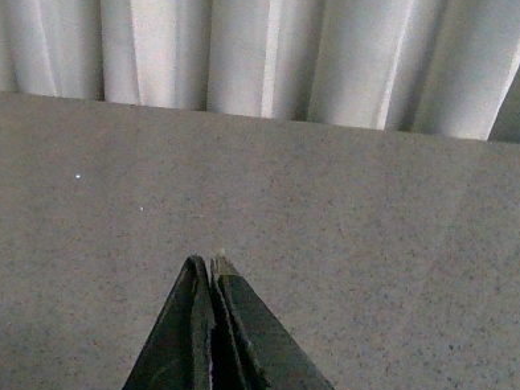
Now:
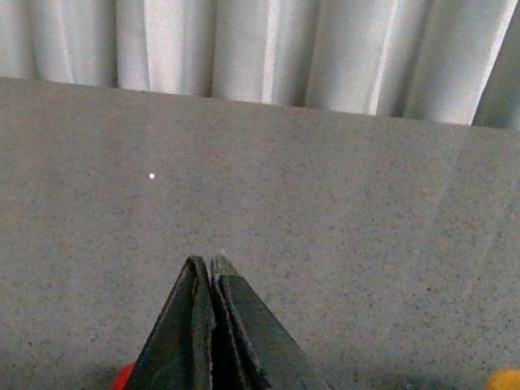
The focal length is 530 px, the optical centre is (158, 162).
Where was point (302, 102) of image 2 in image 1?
[304, 116]
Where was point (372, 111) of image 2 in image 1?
[380, 126]
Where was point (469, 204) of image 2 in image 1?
[490, 238]
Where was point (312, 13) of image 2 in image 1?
[316, 21]
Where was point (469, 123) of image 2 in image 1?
[485, 139]
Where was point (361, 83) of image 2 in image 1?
[369, 97]
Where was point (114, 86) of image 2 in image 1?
[101, 99]
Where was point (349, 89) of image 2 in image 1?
[356, 102]
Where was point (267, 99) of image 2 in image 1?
[267, 113]
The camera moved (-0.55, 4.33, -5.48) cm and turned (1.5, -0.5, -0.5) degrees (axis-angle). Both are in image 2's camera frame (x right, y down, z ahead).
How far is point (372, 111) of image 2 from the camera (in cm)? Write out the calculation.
In image 1: (380, 126)
Lens distortion: small
With the camera's turn undone = (380, 126) rotated by (-1.5, 0.5, 0.5) degrees = (385, 142)
Shift in y = 142 − 111 = 31 px
Pixels from centre = 142 − 162 = -20 px
Depth = (focal length × move down − pixels from centre × move ahead) ÷ shift = (530 × 4.33 − (-20) × (-5.48)) ÷ 31 = (2294.9 − 109.6) ÷ 31 = 2185.3 ÷ 31 = 70.5 cm
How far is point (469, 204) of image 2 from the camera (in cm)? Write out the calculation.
In image 1: (490, 238)
Lens distortion: small
With the camera's turn undone = (490, 238) rotated by (-1.5, 0.5, 0.5) degrees = (497, 256)
Shift in y = 256 − 204 = 52 px
Pixels from centre = 256 − 162 = 94 px
Depth = (focal length × move down − pixels from centre × move ahead) ÷ shift = (530 × 4.33 − 94 × (-5.48)) ÷ 52 = (2294.9 − (-515.12)) ÷ 52 = 2810.02 ÷ 52 = 54.0 cm
